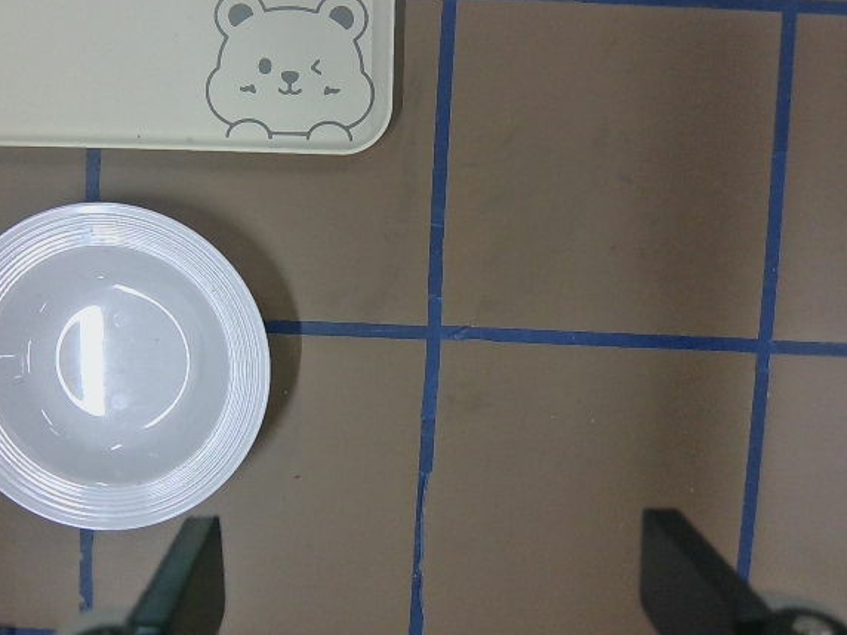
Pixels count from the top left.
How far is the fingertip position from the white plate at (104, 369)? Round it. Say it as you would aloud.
Thirty-nine centimetres.
